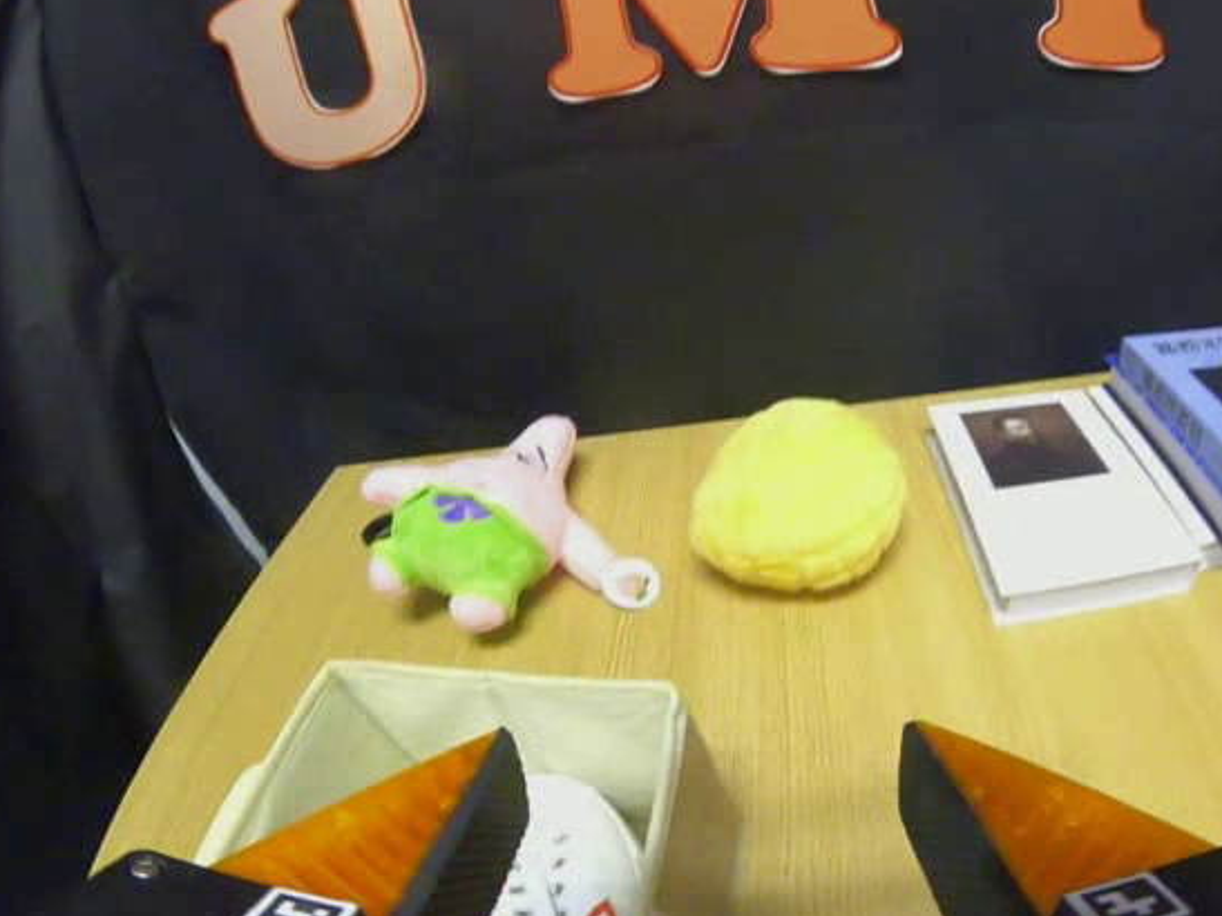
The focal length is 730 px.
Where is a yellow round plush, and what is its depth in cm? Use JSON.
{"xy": [803, 497], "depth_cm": 48.6}
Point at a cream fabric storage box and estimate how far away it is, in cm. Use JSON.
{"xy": [597, 713], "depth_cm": 29.0}
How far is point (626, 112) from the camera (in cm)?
66.7
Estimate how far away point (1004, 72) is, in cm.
61.4
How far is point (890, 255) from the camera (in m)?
0.745
